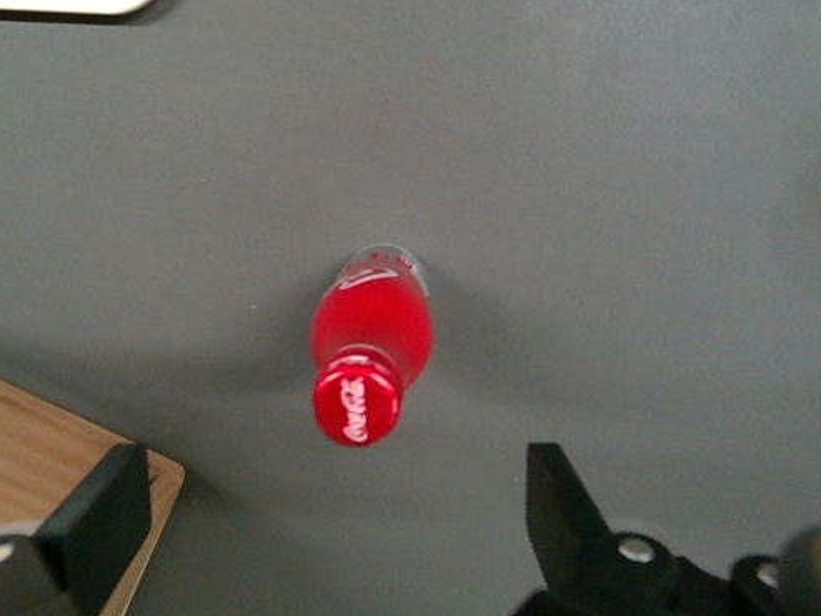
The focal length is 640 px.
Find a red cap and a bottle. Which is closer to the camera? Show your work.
Red cap: at (357, 397), depth ≈ 19.2 cm
Bottle: at (372, 325), depth ≈ 23.3 cm
Compare the depths: 19.2 < 23.3
Closer: red cap
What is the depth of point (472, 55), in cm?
36.1
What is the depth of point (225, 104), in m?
0.369
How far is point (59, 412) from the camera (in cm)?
38.8
